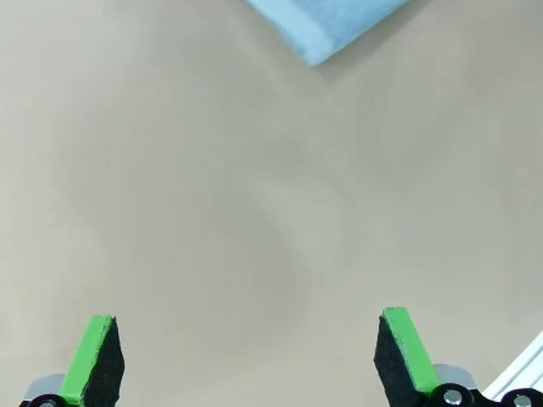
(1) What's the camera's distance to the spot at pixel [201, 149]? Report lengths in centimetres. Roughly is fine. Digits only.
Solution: 33
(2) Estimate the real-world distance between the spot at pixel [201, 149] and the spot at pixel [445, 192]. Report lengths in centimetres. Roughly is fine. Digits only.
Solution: 18
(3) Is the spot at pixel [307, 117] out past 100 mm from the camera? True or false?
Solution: true
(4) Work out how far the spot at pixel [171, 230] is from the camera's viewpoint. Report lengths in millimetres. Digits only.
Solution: 336
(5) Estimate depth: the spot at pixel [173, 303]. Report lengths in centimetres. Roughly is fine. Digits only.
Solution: 34
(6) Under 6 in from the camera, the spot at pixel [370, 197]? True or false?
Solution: false
